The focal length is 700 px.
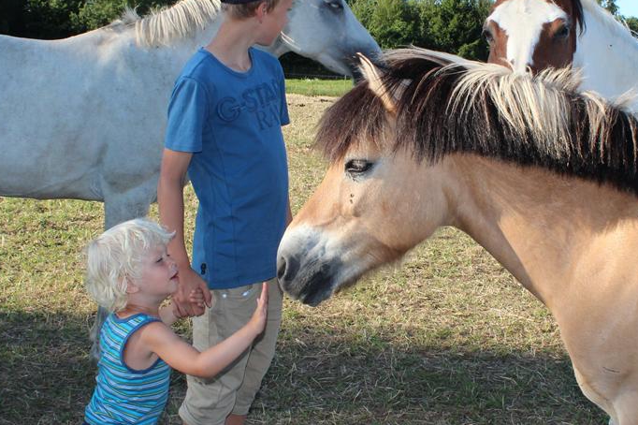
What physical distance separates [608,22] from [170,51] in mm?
2587

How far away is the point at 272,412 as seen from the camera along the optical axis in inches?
150

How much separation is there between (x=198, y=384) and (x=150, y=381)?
0.38 meters

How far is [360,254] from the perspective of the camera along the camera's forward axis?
87.9 inches

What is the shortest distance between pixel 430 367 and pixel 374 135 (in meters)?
2.48

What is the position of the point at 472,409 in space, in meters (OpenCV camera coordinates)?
(0.82, 1.04, 3.80)

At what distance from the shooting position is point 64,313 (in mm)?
5060

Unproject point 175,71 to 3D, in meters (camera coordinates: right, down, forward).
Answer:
(-0.89, -0.88, 4.38)

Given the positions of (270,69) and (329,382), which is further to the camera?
(329,382)

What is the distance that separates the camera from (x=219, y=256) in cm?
245

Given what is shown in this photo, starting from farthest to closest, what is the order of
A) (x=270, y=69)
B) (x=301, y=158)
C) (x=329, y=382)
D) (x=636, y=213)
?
1. (x=301, y=158)
2. (x=329, y=382)
3. (x=270, y=69)
4. (x=636, y=213)

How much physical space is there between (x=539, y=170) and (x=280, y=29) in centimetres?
100

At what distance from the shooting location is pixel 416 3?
4390 centimetres

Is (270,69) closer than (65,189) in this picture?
Yes

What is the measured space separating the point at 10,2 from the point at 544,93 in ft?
139

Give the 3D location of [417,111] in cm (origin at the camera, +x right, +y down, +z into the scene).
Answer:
(30, -31, 211)

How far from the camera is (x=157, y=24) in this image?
173 inches

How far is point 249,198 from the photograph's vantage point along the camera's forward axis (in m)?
2.45

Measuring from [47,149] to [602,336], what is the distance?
333cm

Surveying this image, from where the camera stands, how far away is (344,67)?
15.1ft

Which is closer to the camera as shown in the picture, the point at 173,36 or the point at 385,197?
the point at 385,197

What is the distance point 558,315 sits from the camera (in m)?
2.18

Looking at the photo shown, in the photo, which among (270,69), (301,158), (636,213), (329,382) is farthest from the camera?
(301,158)
